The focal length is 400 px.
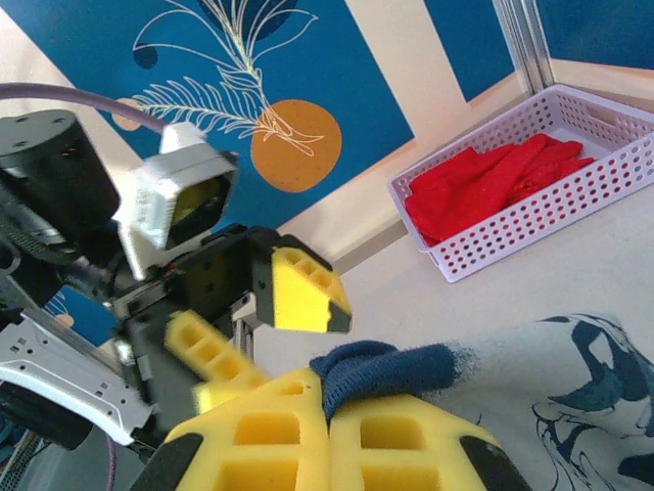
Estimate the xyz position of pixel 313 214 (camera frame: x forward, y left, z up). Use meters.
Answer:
(0.766, 0.022, 0.059)

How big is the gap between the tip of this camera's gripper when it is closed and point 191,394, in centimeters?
9.8

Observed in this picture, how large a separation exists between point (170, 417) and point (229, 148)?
559mm

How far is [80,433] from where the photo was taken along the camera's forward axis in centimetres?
82.4

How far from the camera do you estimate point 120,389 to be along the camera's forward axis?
0.49 m

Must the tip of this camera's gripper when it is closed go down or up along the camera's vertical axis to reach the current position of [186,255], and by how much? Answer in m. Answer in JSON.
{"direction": "up", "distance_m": 0.028}

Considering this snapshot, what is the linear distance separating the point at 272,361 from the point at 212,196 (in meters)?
0.55

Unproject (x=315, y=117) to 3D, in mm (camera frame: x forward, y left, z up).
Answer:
(681, 17, 218)

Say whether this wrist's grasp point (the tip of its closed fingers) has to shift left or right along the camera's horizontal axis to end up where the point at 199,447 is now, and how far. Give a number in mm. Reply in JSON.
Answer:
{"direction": "left", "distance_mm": 20}

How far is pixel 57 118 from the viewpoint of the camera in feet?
0.73

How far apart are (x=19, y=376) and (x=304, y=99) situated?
1.765 feet

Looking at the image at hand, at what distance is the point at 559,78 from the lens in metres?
0.67

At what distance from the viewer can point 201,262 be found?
22.2cm

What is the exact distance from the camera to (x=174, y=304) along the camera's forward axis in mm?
221

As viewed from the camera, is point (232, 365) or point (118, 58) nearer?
point (232, 365)

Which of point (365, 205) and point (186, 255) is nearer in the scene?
point (186, 255)

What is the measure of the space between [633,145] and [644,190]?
0.08m

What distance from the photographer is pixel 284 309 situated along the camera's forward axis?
25.5cm

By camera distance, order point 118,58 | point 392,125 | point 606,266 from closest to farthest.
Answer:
point 606,266, point 118,58, point 392,125

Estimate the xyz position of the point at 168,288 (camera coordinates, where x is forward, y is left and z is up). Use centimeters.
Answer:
(21.4, 8.4, -2.3)

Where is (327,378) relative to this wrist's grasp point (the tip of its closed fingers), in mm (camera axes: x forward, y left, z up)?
(-15, 1, 7)

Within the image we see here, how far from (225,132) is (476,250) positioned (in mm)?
439

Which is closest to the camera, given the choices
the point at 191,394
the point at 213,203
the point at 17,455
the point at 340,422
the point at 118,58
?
the point at 340,422

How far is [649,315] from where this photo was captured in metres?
0.41

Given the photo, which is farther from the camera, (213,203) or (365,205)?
(365,205)

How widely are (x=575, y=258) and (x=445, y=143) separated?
326mm

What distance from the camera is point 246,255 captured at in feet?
0.83
